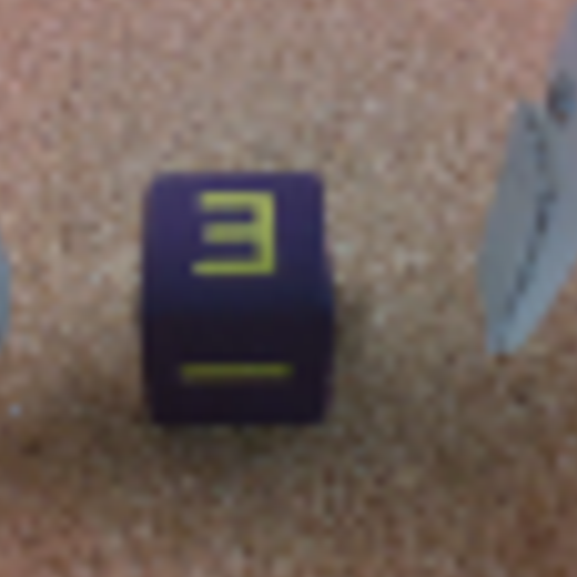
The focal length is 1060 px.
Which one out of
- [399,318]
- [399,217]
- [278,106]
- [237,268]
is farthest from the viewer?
[278,106]

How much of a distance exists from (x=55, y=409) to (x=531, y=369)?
0.10m

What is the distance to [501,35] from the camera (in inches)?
11.70

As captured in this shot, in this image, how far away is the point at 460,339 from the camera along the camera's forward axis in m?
0.22

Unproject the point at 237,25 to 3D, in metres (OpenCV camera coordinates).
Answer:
(-0.014, -0.074, 0.301)

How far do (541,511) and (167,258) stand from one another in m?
0.08

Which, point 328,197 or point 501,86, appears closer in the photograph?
point 328,197

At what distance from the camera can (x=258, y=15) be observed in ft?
1.00

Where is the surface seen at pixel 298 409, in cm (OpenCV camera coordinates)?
(0.2, 2.3, 20.2)

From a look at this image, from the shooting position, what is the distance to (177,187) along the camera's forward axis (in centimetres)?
20.1

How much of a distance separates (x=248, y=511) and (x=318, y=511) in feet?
0.04

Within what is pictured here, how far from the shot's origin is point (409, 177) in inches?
10.10

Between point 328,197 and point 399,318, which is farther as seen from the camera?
point 328,197

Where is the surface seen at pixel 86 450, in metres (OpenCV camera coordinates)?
(-0.038, 0.031, 0.202)

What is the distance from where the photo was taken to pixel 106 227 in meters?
0.24

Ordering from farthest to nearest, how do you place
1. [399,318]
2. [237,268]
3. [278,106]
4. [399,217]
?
[278,106] > [399,217] > [399,318] > [237,268]

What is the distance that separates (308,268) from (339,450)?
0.04 meters

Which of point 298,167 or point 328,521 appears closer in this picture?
point 328,521

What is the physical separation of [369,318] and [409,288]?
1.3 cm

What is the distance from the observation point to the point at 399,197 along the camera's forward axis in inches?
9.91

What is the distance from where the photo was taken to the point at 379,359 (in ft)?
0.71

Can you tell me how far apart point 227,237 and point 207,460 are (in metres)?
0.04

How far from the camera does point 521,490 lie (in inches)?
7.74
